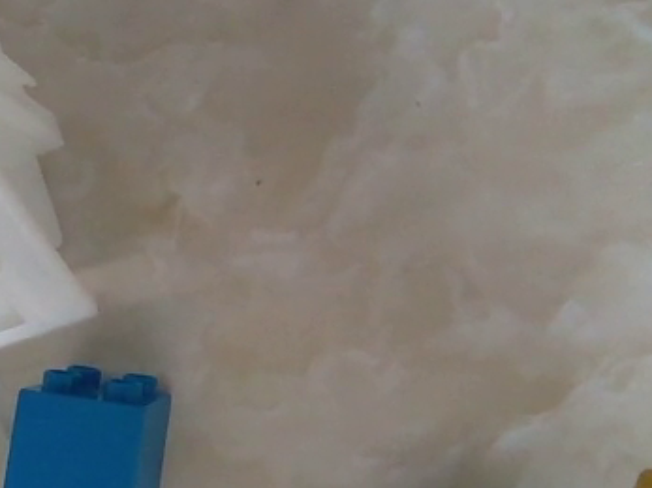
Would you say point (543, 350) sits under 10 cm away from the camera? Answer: No
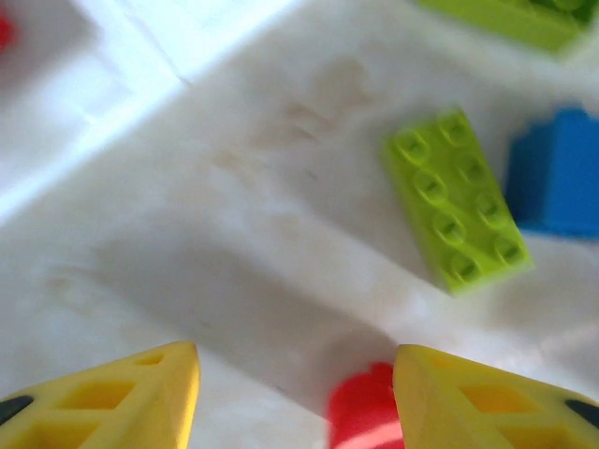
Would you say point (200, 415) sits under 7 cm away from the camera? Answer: No
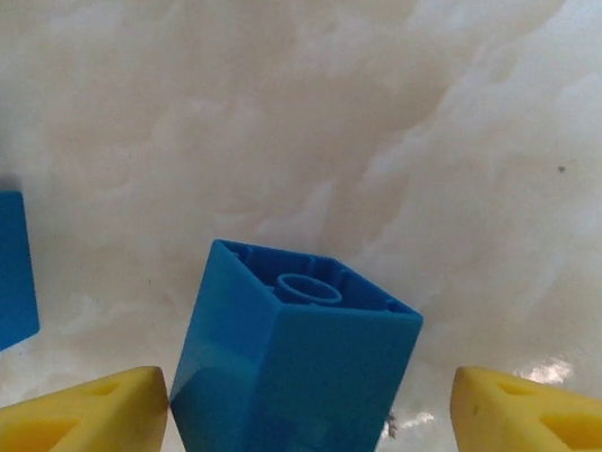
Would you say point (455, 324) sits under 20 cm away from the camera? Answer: Yes
